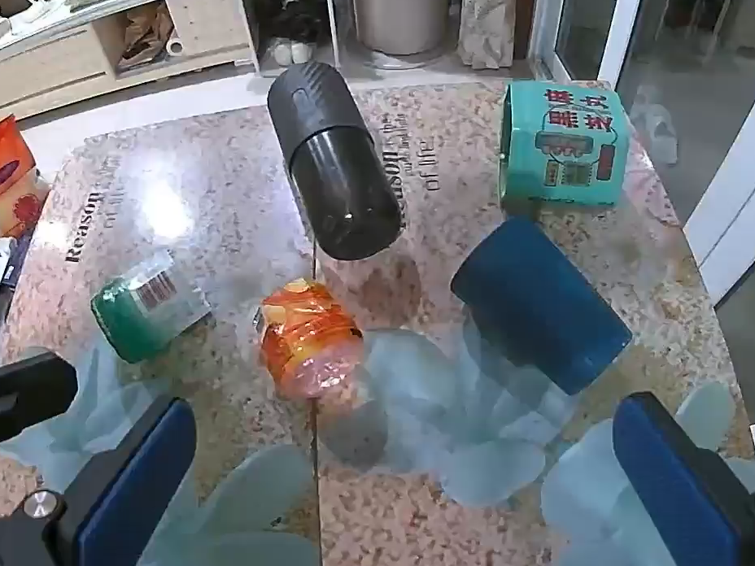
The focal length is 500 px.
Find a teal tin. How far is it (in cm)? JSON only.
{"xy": [563, 135], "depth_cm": 33.7}
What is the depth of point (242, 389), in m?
0.338
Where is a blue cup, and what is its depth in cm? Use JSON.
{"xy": [531, 301], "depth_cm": 30.2}
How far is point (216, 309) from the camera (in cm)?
37.4
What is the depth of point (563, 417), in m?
0.320
